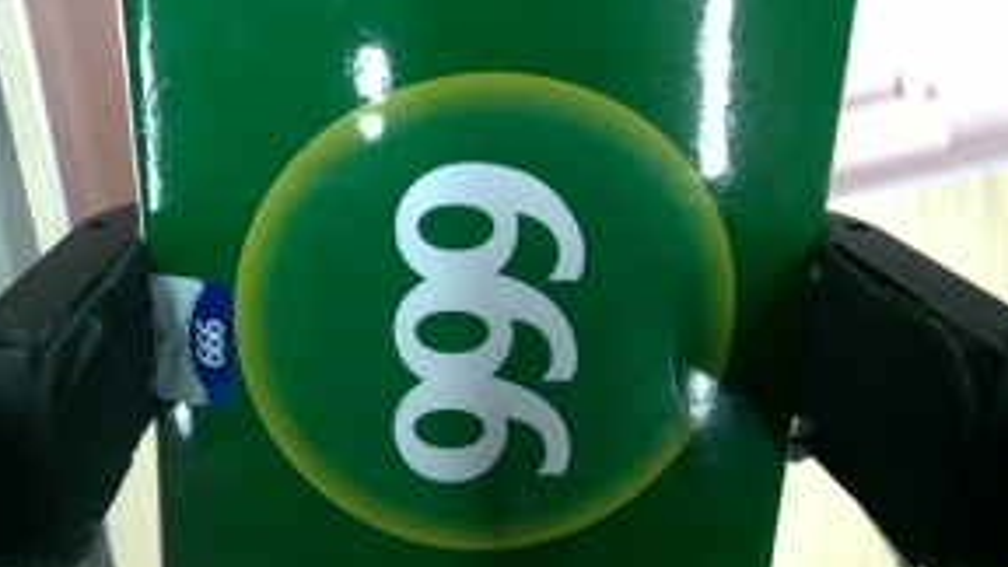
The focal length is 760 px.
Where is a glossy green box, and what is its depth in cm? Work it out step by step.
Location: (484, 106)
Endpoints: (152, 257), (810, 257)
Span in the image = 810 − 152 = 658 px
Real span ≈ 7.1 cm
Depth = focal length × real span / span in the image = 760 × 7.1 / 658 = 8.2 cm
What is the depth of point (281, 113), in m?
0.08
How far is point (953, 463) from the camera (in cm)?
6.5
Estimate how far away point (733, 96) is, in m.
0.08
